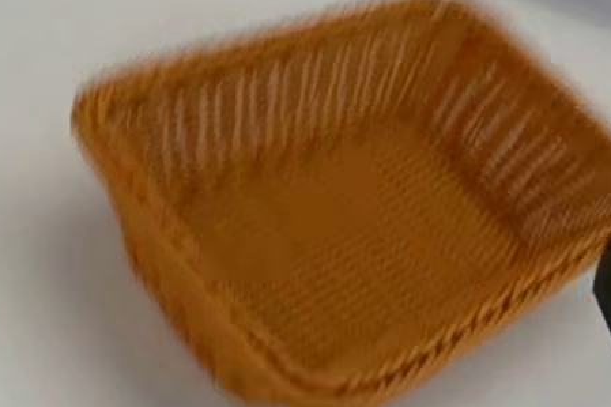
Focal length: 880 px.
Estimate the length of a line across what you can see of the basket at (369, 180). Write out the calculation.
Actual size ~ 18.8 cm
Edges: (265, 31), (474, 345)
Size in pixels = sqrt((474 - 265)**2 + (345 - 31)**2) = 377 px
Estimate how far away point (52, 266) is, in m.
0.426
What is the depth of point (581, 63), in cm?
64.0
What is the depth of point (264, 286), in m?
0.460
